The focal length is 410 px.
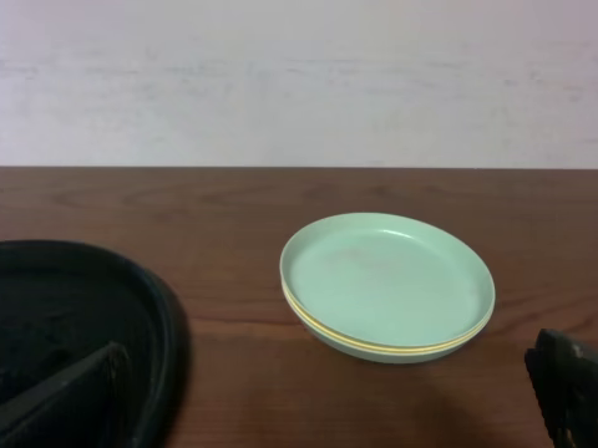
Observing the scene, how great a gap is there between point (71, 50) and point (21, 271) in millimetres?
313

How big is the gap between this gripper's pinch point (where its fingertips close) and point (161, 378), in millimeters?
217

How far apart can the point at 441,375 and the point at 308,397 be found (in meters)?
0.099

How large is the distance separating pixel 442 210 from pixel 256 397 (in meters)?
0.335

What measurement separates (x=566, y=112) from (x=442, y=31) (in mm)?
230

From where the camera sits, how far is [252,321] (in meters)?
0.341

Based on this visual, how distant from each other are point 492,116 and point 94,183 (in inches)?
22.79

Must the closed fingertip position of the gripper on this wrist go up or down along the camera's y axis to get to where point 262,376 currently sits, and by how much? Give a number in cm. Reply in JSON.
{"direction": "down", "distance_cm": 7.5}

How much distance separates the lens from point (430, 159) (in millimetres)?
614

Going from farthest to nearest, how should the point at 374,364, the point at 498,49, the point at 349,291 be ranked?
the point at 498,49
the point at 349,291
the point at 374,364

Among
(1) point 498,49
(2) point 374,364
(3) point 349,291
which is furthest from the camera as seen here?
(1) point 498,49

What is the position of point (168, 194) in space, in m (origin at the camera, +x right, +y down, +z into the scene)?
(-0.172, -0.039, 0.547)

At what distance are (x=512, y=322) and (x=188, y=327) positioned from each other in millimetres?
271

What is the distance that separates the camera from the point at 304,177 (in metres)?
0.592

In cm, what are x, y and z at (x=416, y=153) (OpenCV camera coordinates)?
(18.0, -10.8, 60.9)

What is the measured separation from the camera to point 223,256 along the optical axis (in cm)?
42.3

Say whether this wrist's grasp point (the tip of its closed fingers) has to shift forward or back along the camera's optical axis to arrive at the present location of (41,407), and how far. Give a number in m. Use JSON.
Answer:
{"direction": "back", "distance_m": 0.022}

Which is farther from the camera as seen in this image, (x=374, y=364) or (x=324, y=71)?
(x=324, y=71)

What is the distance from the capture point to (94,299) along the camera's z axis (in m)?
0.362

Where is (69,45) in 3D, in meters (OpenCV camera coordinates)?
(-0.299, -0.234, 0.539)

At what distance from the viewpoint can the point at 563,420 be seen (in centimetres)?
7.5

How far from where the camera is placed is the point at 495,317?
33.8cm

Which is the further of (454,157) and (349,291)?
(454,157)

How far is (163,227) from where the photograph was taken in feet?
1.555

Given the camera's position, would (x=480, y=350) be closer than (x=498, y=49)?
Yes

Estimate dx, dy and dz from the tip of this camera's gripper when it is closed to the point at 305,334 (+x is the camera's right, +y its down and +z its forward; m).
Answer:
(0.001, 0.054, 0.232)

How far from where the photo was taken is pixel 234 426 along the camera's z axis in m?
0.260
